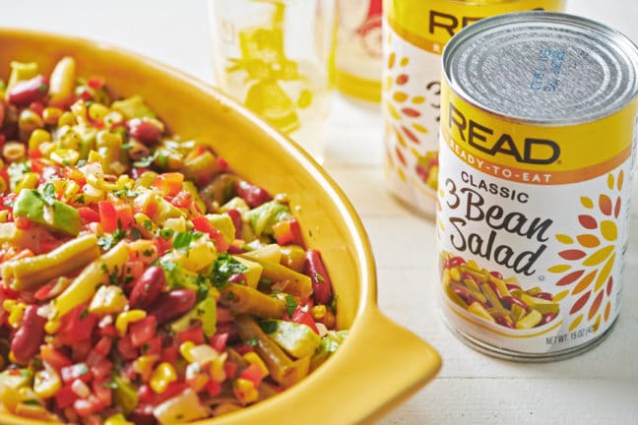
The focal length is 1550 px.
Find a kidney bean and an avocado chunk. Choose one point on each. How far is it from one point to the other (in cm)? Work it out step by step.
Kidney bean: at (29, 335), depth ≈ 50.4 cm
Avocado chunk: at (47, 212), depth ≈ 52.5 cm
Offset across the image ≈ 4.0 cm
Depth offset = 52.5 - 50.4 = 2.1 cm
Total distance = √(offset across the image² + depth offset²) = √(4.0² + 2.1²) = 4.5 cm
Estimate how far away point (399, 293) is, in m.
0.617
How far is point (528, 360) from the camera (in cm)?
57.8
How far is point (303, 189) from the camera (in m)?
0.578
